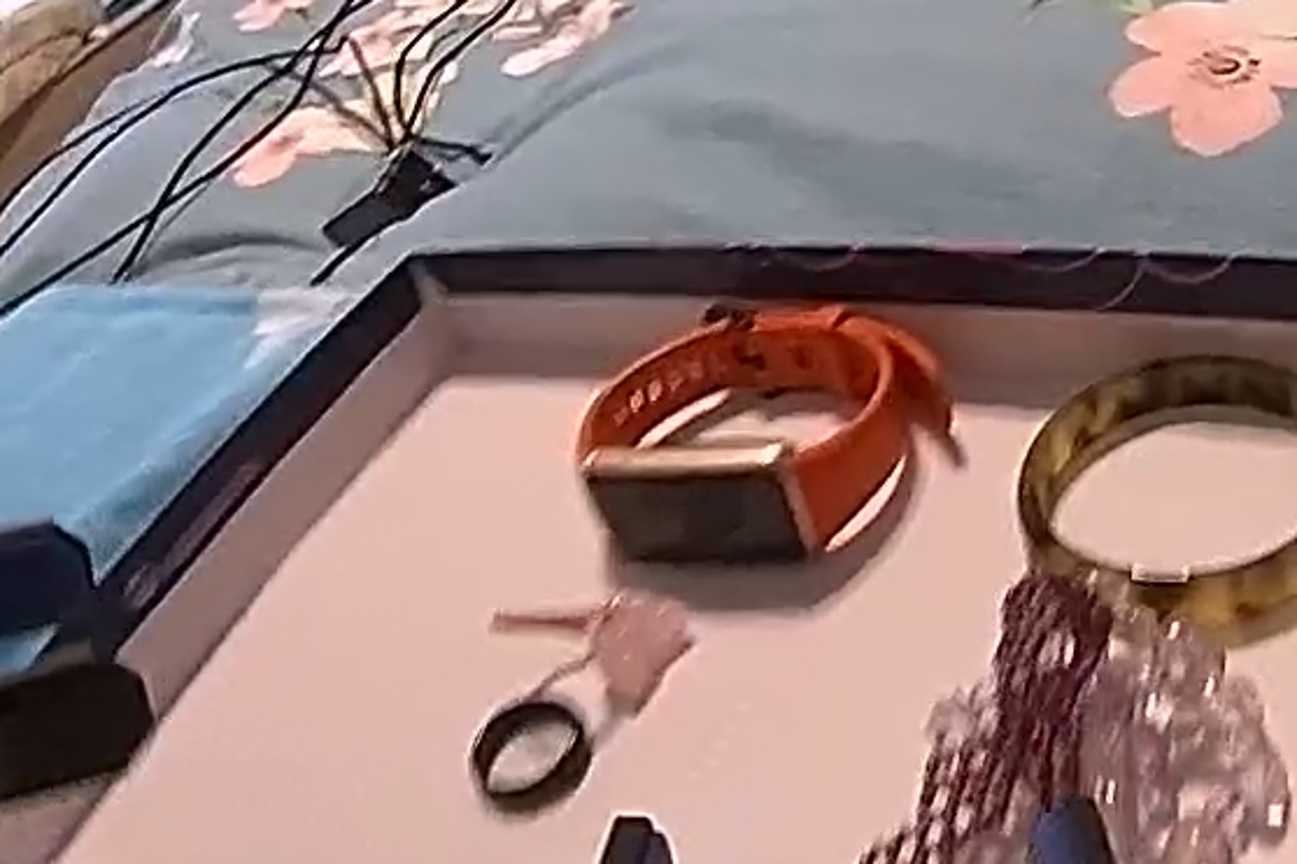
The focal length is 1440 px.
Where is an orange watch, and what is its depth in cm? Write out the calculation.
Location: (674, 497)
Endpoints: (577, 450), (949, 423)
Size in pixels = √((949 - 577)² + (450 - 423)²) = 373 px
True size ≈ 7.4 cm
Distance from the camera = focal length × true size / size in pixels = 1440 × 7.4 / 373 = 28.6 cm
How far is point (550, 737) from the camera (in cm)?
25.1
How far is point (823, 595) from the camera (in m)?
0.258
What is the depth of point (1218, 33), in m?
0.482
